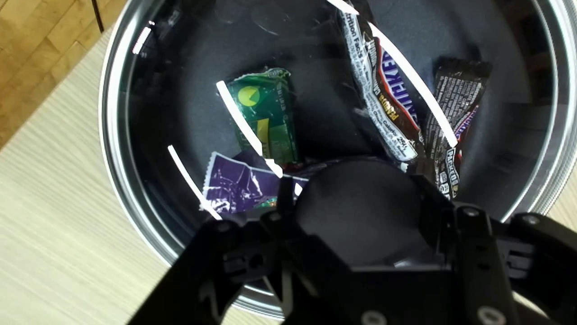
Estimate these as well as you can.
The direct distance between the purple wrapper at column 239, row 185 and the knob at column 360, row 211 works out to 4 inches.
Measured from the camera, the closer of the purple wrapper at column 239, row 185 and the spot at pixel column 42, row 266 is the purple wrapper at column 239, row 185.
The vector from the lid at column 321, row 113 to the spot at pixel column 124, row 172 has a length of 6 inches.
